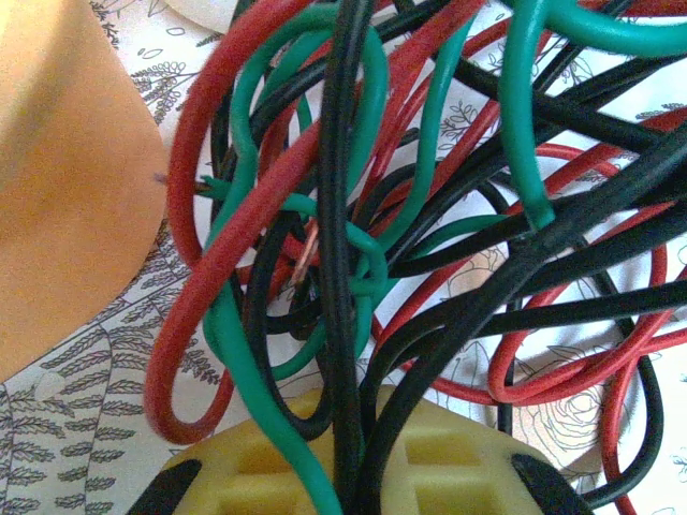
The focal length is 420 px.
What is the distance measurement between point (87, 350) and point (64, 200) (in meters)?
0.053

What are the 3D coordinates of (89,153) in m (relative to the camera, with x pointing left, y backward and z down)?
(0.041, -0.066, -0.017)

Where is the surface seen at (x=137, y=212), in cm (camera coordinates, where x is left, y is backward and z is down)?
(4.5, -8.9, -1.0)

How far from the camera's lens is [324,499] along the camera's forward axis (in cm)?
5.1

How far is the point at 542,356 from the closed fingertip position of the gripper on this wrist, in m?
0.048

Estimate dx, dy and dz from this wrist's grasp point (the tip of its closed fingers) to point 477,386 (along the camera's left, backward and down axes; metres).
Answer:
(-0.029, -0.006, -0.003)

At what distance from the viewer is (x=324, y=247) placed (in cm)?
4.7

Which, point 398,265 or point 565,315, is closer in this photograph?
point 565,315

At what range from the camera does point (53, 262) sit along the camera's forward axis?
70 millimetres

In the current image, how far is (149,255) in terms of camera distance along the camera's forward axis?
0.352 ft

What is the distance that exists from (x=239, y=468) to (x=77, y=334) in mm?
64

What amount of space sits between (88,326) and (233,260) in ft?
0.250

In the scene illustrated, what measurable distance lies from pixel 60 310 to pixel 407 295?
76 mm

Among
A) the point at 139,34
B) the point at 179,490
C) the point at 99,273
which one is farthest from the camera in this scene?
the point at 139,34

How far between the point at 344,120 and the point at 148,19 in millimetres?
118

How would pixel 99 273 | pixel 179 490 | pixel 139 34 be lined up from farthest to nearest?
pixel 139 34
pixel 99 273
pixel 179 490

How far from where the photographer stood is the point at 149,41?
0.411ft

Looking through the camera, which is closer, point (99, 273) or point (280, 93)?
point (280, 93)

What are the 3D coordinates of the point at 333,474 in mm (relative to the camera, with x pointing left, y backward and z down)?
(2, -62, 32)

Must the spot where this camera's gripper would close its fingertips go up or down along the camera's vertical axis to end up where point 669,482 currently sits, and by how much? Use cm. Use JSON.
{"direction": "down", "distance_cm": 1.7}

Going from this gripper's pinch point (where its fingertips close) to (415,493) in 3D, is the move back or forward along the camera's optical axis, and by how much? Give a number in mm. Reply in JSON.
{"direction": "back", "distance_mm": 37}

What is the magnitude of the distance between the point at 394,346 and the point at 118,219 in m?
0.059

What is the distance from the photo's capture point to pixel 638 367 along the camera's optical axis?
101 millimetres

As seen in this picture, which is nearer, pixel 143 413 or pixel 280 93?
pixel 280 93

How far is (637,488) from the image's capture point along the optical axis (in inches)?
3.73

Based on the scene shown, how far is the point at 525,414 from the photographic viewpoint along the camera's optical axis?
0.323ft

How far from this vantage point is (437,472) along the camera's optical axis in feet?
0.197
